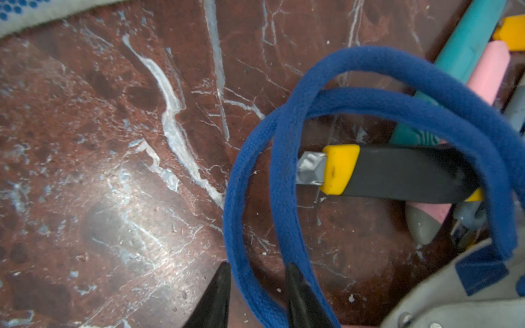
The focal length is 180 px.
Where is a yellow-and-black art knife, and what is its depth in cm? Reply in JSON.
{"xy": [397, 173], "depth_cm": 11.5}
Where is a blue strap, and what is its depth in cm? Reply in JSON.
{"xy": [369, 60], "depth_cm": 10.0}
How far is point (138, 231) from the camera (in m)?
0.114
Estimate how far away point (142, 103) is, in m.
0.107
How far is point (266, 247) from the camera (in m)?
0.132
